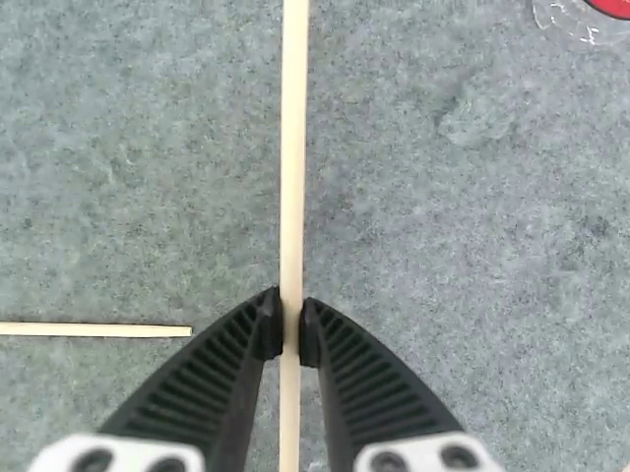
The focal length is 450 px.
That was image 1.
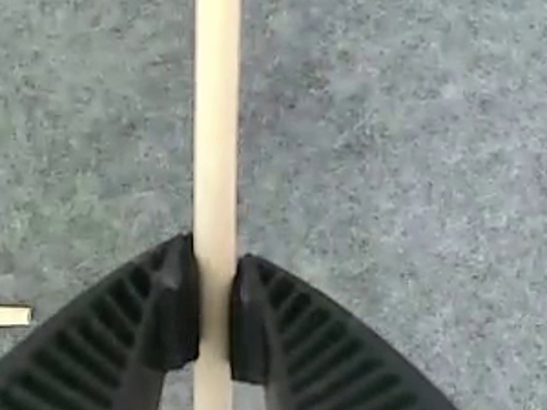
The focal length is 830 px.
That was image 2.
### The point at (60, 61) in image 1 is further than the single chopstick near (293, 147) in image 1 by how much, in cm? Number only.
10.6

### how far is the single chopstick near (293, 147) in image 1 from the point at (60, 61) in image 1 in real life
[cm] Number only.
17.4

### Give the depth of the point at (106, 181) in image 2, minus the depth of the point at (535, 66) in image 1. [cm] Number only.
-3.5

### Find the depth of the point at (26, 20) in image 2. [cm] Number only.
22.0

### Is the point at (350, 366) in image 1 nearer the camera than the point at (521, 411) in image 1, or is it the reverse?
point at (350, 366) in image 1

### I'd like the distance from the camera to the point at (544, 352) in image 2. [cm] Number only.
23.0

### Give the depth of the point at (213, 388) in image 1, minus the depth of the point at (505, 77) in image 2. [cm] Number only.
-14.3

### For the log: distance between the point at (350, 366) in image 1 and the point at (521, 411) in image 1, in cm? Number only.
16.3

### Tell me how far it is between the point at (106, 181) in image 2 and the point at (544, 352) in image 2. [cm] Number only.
12.6

